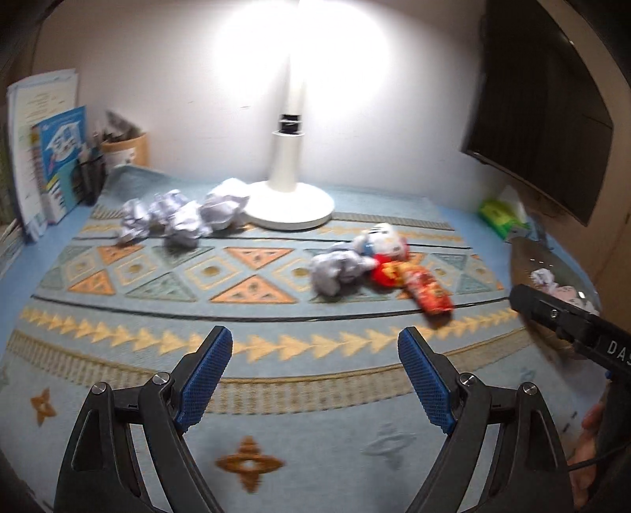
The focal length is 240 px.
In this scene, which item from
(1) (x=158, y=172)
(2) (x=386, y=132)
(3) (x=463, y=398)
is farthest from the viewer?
(2) (x=386, y=132)

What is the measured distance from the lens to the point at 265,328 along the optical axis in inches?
8.01

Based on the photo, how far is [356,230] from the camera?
358 millimetres

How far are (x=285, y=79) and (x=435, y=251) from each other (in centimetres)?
38.5

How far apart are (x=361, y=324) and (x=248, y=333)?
105 millimetres

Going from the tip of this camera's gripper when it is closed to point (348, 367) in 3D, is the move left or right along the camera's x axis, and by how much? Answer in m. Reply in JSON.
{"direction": "right", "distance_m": 0.030}

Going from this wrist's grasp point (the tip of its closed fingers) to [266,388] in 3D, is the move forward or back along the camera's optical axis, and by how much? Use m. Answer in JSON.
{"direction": "forward", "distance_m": 0.030}

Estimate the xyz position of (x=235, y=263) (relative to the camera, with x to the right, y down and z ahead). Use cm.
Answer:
(-8.7, 0.1, 26.2)

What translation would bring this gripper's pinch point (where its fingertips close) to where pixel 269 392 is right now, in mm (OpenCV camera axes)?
(-31, 60, 28)

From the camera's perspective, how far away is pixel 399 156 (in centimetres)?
44.3

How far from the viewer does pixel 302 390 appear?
0.16 metres

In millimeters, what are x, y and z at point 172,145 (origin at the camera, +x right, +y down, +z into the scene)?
(-265, -221, 363)

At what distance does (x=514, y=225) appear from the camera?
1.418 feet

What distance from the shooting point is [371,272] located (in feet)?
0.85

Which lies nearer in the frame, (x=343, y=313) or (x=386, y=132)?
(x=343, y=313)

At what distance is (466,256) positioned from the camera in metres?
0.36

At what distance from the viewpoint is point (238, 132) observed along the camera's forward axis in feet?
1.24

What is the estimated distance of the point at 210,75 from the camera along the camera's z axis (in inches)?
11.79

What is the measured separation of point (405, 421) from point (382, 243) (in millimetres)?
192

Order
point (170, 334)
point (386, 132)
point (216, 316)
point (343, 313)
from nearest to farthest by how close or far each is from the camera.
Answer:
point (170, 334) → point (216, 316) → point (343, 313) → point (386, 132)

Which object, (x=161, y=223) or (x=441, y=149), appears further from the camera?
(x=441, y=149)

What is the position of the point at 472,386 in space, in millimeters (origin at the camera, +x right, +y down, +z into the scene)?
(55, 42, 62)

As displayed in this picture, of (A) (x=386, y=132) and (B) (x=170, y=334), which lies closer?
(B) (x=170, y=334)

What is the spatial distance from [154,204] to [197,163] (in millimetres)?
172

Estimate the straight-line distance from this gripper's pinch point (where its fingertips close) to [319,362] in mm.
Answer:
71

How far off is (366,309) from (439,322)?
0.09m

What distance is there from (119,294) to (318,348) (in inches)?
8.35
